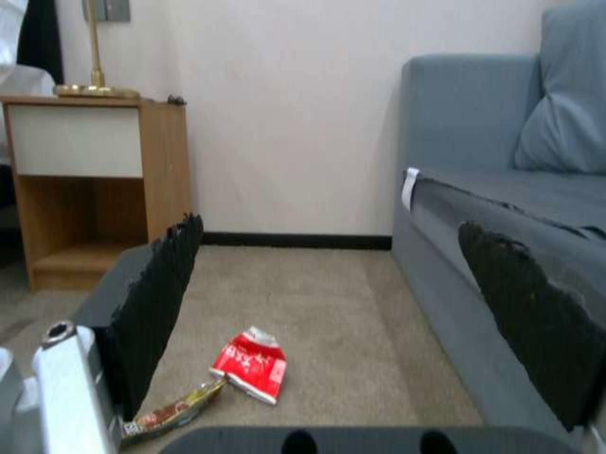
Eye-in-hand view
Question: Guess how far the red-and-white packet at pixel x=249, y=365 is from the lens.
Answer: 0.637m.

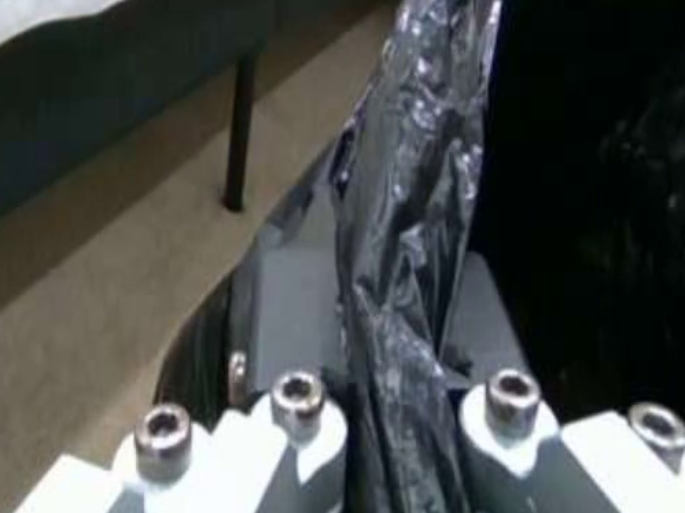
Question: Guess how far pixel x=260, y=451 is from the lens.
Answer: 0.082m.

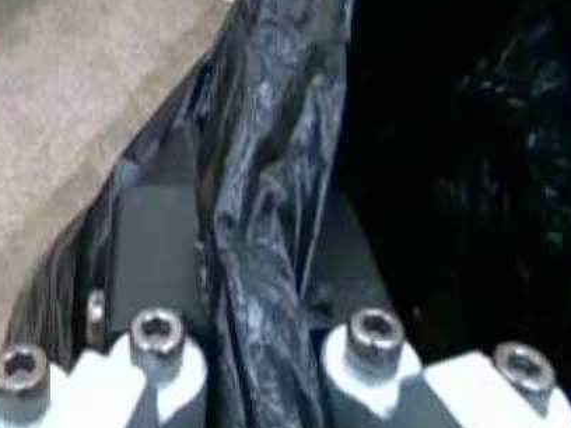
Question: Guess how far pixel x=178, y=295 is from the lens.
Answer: 0.100m.

